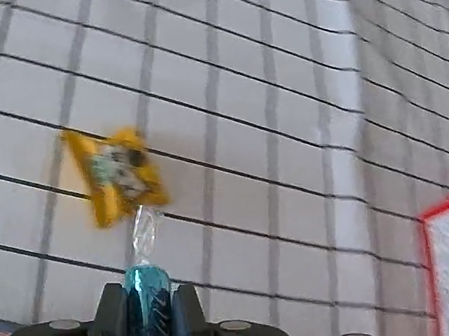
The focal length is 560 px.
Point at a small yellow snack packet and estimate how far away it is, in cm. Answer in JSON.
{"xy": [113, 173], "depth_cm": 29.2}
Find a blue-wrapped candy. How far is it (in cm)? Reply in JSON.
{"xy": [148, 324], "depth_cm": 13.8}
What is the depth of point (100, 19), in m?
0.357
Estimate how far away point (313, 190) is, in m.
0.371
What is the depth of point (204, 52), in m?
0.381
